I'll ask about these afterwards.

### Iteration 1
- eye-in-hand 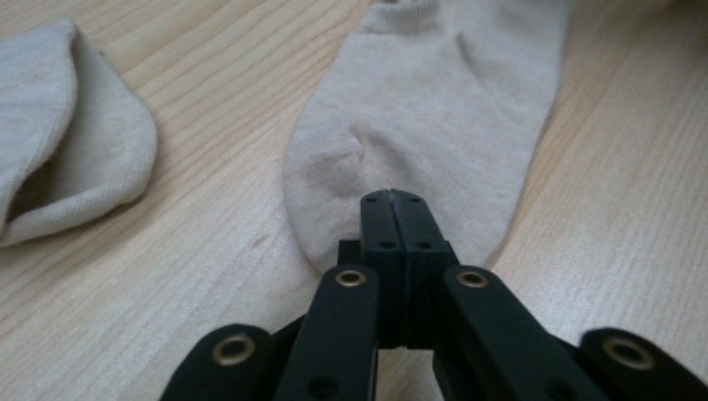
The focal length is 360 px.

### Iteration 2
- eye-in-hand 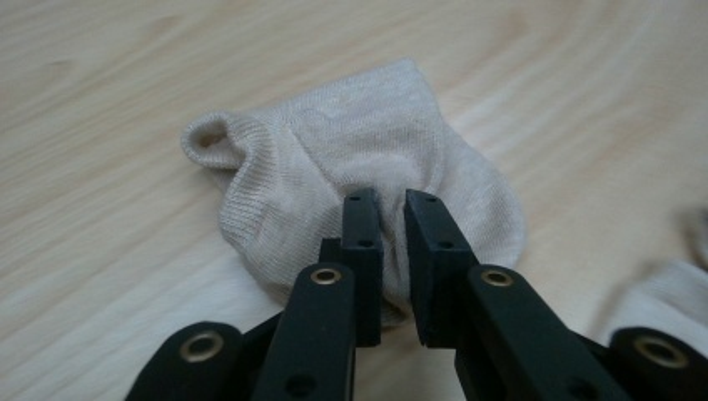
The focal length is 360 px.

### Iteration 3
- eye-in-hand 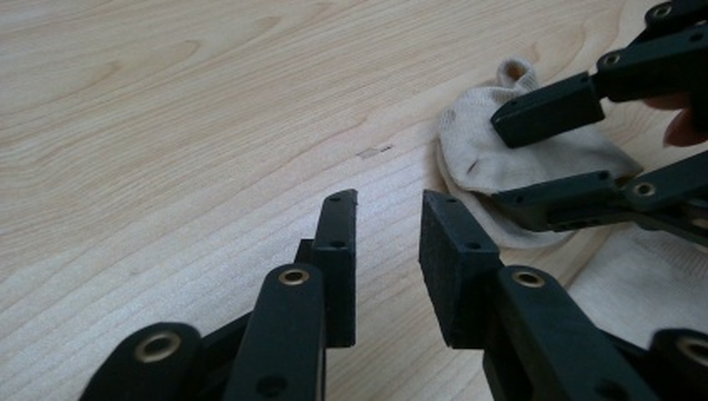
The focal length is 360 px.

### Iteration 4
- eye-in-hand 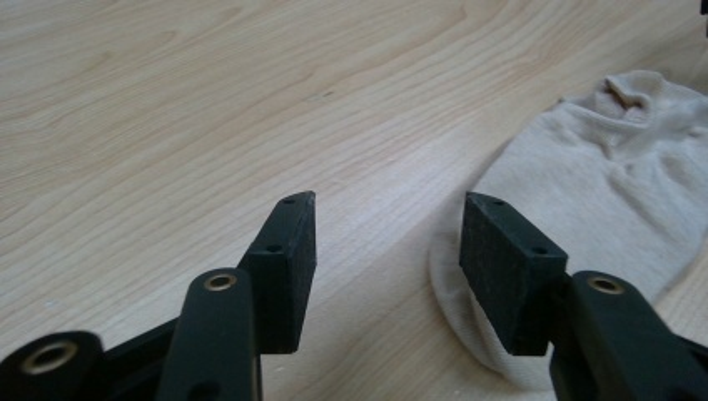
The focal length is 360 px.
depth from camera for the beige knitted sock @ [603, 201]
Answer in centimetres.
around 15.2 centimeters
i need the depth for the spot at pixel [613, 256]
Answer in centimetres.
around 13.2 centimeters
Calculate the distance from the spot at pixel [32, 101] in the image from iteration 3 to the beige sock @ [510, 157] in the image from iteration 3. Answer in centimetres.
around 22.1 centimeters
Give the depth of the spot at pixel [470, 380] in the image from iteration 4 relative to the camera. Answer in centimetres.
around 12.6 centimeters
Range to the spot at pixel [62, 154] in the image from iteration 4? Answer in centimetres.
around 18.0 centimeters
